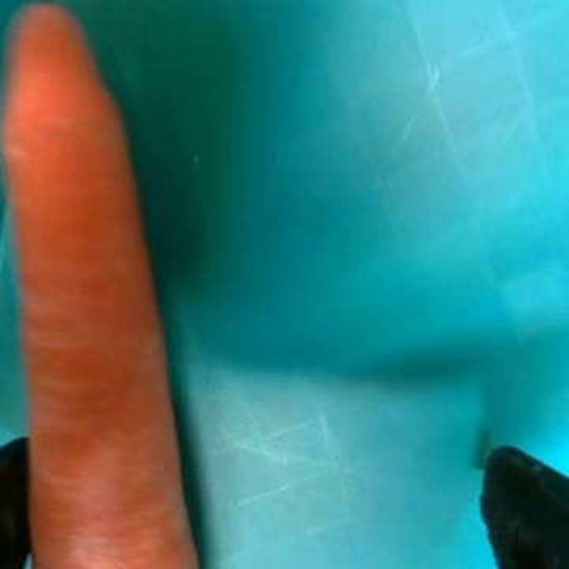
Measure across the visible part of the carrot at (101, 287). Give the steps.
Real size ≈ 1.8 cm
Edge pixels: (22, 295), (150, 283)
Apparent size = √((150 − 22)² + (295 − 283)²) = 129 px
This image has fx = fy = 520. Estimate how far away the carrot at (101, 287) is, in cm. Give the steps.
Depth = focal length × real size / apparent size = 520 × 1.8 / 129 = 7.3 cm
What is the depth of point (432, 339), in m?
0.094
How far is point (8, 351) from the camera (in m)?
0.095
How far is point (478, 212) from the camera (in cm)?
8.6
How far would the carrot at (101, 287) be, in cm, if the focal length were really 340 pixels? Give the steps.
Depth = focal length × real size / apparent size = 340 × 1.8 / 129 = 4.7 cm
